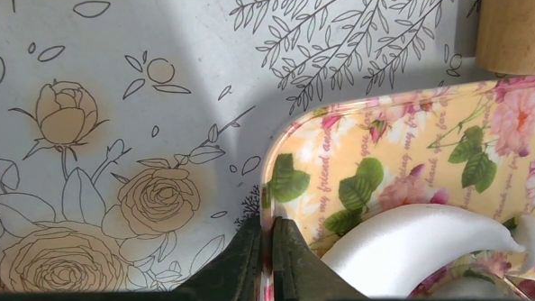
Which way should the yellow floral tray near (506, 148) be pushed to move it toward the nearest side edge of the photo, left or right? Right
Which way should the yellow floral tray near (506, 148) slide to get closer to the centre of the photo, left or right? Left
